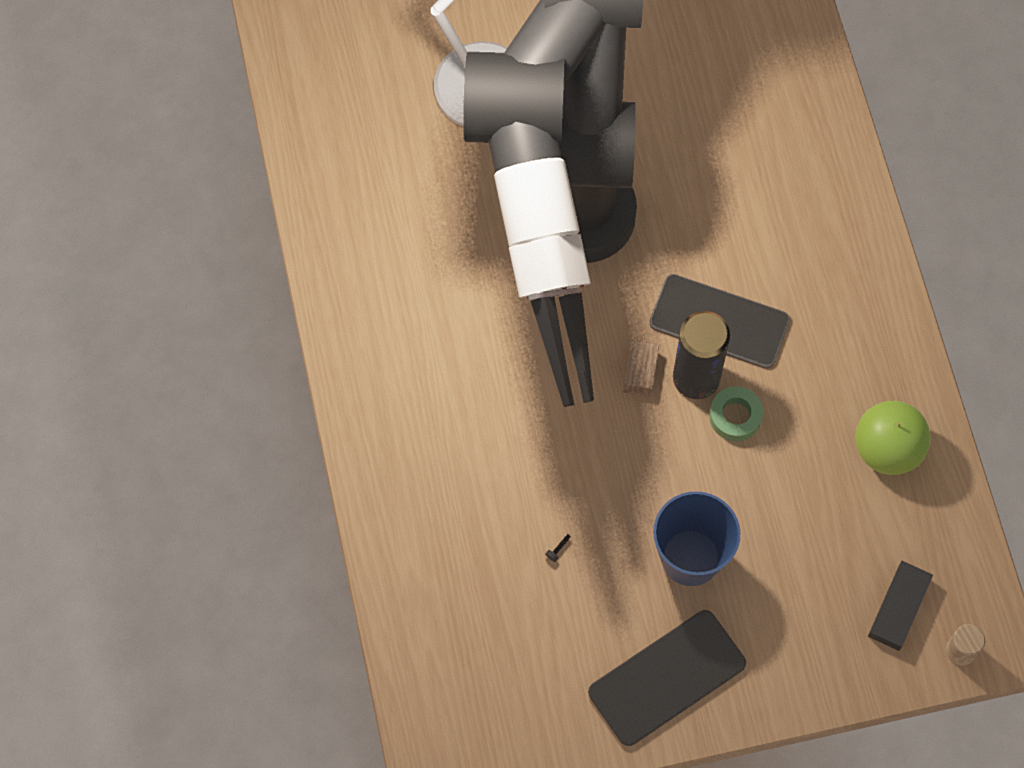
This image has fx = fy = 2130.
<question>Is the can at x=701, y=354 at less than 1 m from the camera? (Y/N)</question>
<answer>N</answer>
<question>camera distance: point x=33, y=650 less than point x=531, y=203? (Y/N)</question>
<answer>N</answer>
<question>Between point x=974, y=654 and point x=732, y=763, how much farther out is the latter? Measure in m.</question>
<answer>~0.96 m</answer>
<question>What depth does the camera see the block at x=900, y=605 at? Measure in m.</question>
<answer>~2.26 m</answer>
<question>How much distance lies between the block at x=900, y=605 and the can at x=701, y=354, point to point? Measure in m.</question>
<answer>~0.34 m</answer>
